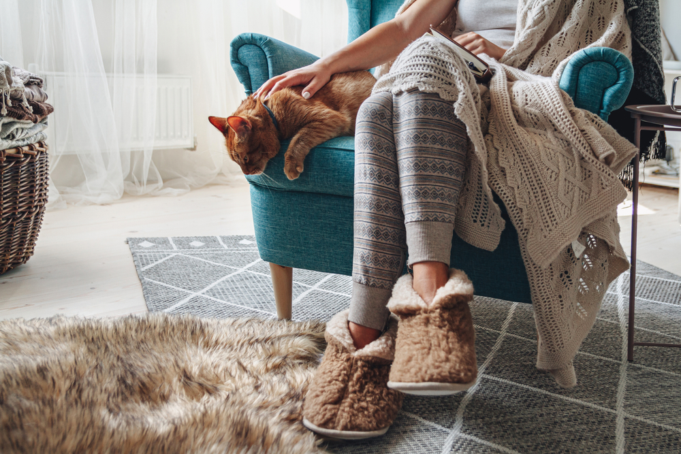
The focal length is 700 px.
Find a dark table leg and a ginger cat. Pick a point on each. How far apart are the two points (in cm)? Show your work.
Dark table leg: pixel (632, 244), depth ≈ 134.7 cm
Ginger cat: pixel (293, 122), depth ≈ 139.5 cm
Offset across the image ≈ 70.2 cm
Depth offset = 139.5 − 134.7 = 4.8 cm
Total distance = √(offset across the image² + depth offset²) = √(70.2² + 4.8²) = 70.4 cm
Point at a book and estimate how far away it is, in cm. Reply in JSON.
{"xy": [466, 55], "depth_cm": 121.8}
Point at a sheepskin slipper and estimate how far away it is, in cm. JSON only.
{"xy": [353, 385], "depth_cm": 106.7}
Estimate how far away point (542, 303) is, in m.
1.156
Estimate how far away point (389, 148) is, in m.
1.130
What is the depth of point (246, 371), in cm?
119.6
